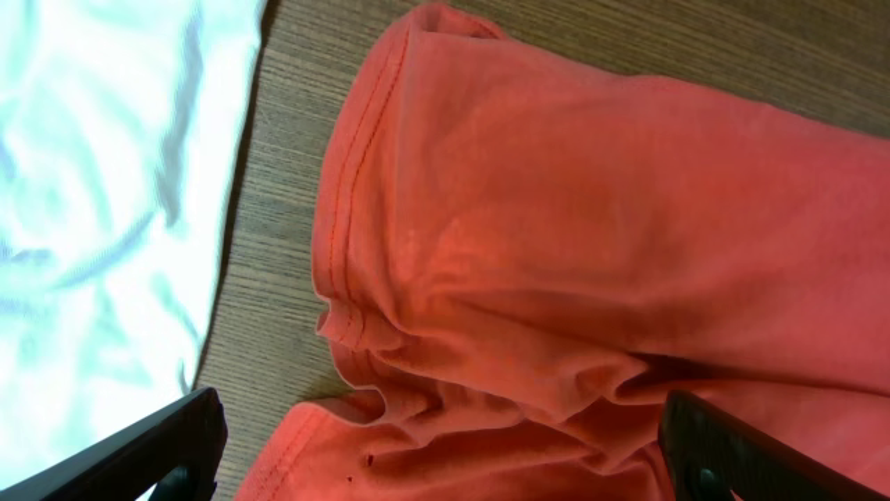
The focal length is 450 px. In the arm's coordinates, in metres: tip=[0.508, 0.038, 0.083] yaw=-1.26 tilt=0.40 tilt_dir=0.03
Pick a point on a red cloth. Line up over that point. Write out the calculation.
Red cloth: pixel (601, 238)
Spot straight below the gripper: (417, 319)
Error right in the image ≈ 0.076 m
Error up in the image ≈ 0.032 m
Image right, in the arm's axes = (cos(yaw), sin(yaw)) = (cos(-1.26), sin(-1.26)) = (0.306, -0.952)
Image up, in the arm's axes = (-sin(yaw), cos(yaw)) = (0.952, 0.306)
Move = error right × image right + error up × image up = 0.076 × (0.306, -0.952) + 0.032 × (0.952, 0.306) = (0.054, -0.063) m
New position = tip + move = (0.508, 0.038) + (0.054, -0.063) = (0.562, -0.025) m
Length of the move = √(0.054² + (-0.063)²) = 0.083 m
Lined up before the move (within 0.02 m)? 0.083 ≥ 0.02, so no
